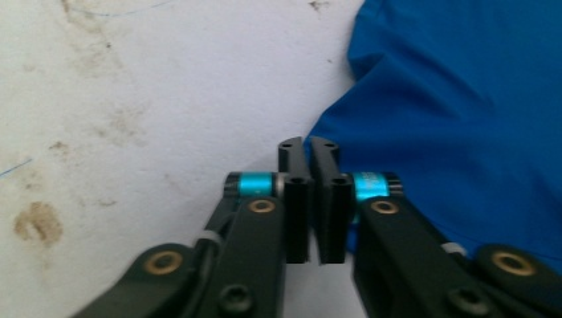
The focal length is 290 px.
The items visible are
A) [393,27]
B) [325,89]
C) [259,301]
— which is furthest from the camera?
[393,27]

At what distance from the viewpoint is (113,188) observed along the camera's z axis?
105 mm

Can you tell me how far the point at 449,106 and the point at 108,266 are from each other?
0.505 feet

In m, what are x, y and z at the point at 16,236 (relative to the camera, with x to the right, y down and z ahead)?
(-0.086, 0.025, 0.093)

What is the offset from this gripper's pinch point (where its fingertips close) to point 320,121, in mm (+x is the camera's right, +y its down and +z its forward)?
(7, -18, 11)

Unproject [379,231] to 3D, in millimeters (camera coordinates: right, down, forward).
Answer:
(22, 16, 64)

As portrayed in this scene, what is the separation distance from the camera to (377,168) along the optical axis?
11.1 cm

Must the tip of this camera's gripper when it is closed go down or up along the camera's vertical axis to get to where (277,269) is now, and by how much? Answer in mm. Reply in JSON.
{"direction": "down", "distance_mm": 19}

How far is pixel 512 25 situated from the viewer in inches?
7.08

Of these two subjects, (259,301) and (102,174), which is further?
(102,174)

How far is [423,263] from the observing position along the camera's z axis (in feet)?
0.180

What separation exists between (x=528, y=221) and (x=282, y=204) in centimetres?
9.8

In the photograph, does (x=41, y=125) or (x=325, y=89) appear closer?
(x=41, y=125)

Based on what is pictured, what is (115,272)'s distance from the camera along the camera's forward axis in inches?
3.70

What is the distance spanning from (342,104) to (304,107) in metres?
0.020

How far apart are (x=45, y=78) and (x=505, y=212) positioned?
19.1cm

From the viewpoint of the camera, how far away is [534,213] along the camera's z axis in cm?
10.8

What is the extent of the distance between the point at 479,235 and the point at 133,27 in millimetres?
174

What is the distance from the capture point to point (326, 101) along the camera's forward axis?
140 millimetres

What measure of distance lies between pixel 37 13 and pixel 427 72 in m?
0.191

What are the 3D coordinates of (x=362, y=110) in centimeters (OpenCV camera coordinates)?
(3.5, -2.1, 12.5)

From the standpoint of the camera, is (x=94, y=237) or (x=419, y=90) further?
(x=419, y=90)

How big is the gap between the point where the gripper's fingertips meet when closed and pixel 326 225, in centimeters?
3.4

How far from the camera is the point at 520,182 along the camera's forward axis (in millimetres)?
115

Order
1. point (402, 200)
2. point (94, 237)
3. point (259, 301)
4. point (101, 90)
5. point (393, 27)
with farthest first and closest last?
point (393, 27), point (101, 90), point (94, 237), point (402, 200), point (259, 301)

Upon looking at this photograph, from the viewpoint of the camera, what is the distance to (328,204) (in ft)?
0.262

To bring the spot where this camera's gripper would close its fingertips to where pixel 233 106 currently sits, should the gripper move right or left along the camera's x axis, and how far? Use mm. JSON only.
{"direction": "left", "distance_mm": 31}
